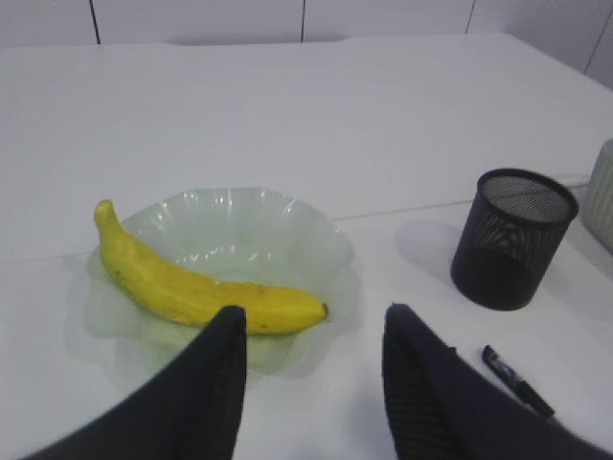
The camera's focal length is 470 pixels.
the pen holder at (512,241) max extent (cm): 13
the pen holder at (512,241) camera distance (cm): 40
